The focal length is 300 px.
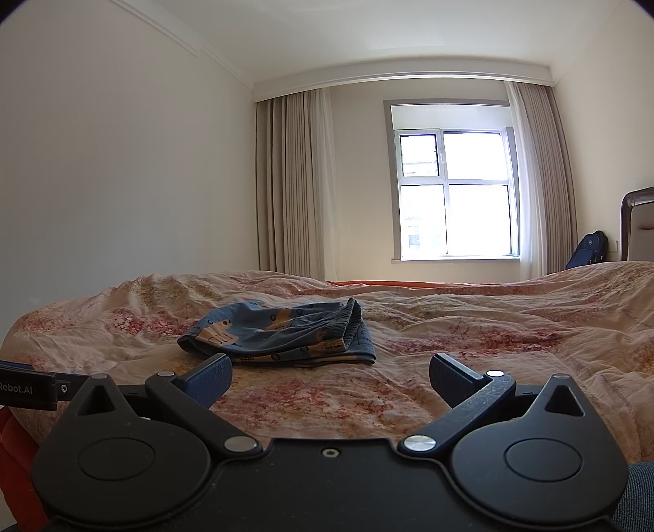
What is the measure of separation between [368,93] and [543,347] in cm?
314.5

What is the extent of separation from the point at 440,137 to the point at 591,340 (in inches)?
141.89

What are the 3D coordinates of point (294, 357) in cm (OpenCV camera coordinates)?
(-3.8, 7.9, 31.7)

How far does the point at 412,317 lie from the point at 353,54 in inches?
111.76

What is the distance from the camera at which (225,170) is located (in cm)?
242.9

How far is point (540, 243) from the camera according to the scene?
2.30m

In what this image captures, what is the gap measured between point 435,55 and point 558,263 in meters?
2.28

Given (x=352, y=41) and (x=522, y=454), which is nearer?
(x=522, y=454)

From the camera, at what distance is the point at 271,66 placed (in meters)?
2.41

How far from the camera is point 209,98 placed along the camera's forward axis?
2.09m

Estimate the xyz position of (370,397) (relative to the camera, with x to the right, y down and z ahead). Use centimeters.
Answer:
(3.4, 9.9, 25.1)

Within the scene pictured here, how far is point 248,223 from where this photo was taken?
9.298 feet

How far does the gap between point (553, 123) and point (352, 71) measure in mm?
2071

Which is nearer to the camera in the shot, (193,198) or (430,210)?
(193,198)

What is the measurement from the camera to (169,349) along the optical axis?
1.171 feet

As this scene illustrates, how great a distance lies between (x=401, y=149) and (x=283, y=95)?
1.51 metres

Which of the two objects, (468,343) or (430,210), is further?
(430,210)

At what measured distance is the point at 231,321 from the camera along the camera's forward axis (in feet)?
1.31

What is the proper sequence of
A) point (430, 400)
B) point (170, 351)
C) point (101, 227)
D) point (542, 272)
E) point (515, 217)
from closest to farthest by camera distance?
point (430, 400)
point (170, 351)
point (101, 227)
point (542, 272)
point (515, 217)

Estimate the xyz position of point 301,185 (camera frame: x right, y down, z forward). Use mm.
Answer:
(-281, -931, 2835)

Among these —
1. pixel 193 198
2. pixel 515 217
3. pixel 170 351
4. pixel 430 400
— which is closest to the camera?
pixel 430 400

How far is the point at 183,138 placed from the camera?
1.88 m

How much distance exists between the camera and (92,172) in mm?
1178
